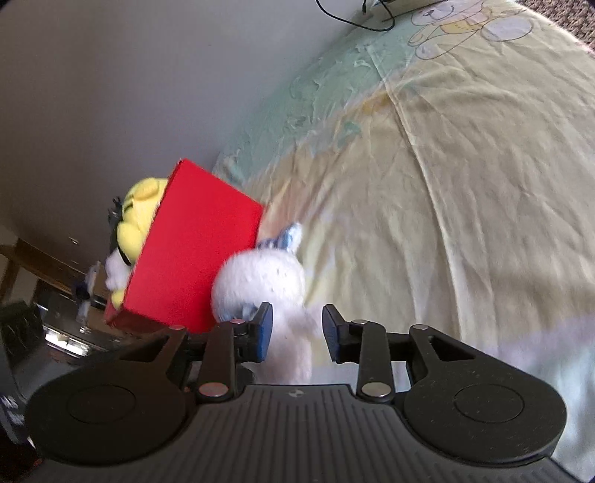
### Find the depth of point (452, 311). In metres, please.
About 0.13 m from the camera.

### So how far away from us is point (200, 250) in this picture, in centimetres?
Approximately 29 cm.

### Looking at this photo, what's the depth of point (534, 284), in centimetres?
It's about 10 cm away.

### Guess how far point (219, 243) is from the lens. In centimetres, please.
Its depth is about 31 cm.

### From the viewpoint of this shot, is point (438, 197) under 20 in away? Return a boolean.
true

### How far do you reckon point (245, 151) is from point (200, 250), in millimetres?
348 mm or so.

